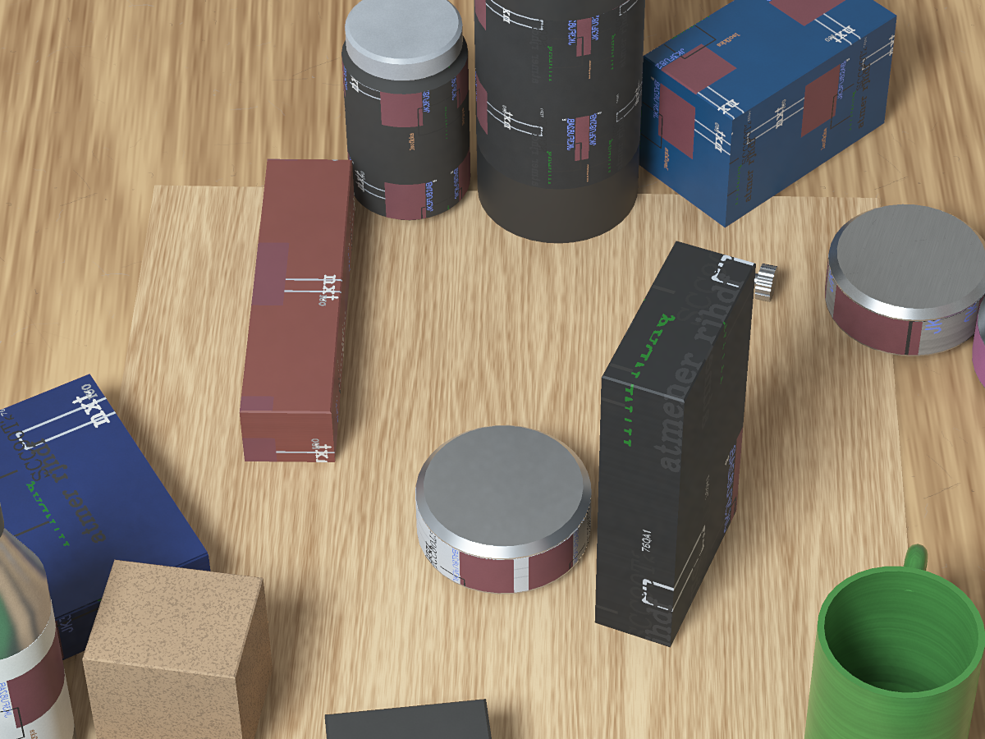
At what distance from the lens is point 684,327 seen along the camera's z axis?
50.86 inches

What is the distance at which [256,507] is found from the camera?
145.0cm

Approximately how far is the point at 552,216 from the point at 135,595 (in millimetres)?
357

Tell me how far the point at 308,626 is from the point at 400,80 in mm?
298

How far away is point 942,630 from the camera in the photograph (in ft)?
4.344

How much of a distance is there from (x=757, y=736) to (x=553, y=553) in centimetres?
13.1

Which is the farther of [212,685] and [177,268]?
[177,268]

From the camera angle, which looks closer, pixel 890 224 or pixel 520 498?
pixel 520 498

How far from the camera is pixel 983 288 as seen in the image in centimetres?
150.4

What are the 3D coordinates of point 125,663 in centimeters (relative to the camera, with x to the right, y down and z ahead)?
(-16.2, 13.0, 129.7)

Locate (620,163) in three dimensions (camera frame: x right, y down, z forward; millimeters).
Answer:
(68, -109, 1553)

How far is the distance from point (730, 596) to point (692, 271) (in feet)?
0.594

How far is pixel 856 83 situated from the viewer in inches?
62.66

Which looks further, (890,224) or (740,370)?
(890,224)

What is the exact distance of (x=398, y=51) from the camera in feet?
4.945

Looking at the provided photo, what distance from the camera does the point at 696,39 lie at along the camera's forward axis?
1.568 metres

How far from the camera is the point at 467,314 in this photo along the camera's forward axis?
154.0 centimetres
